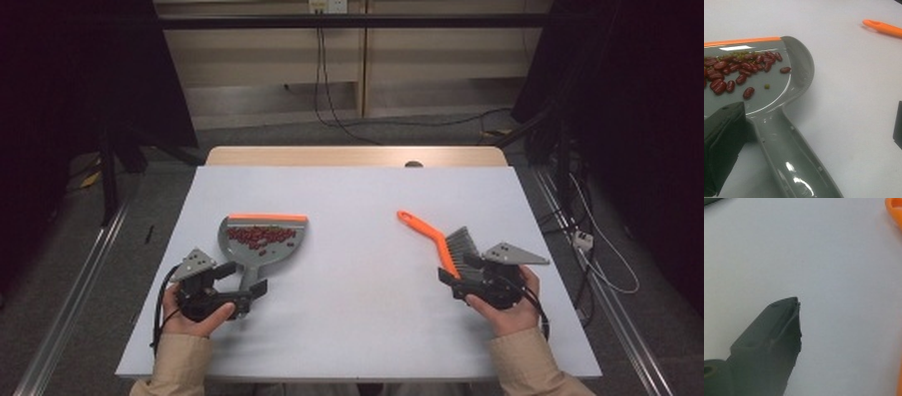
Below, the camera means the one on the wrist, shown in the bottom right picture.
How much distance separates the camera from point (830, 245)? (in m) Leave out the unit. 0.232
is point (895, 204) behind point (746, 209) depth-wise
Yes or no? No.
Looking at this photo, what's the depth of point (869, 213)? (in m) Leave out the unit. 0.252
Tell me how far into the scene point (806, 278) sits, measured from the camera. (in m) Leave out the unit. 0.211
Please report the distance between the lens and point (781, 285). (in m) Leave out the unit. 0.213
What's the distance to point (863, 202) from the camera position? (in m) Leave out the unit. 0.269
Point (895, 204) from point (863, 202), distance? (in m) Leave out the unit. 0.040
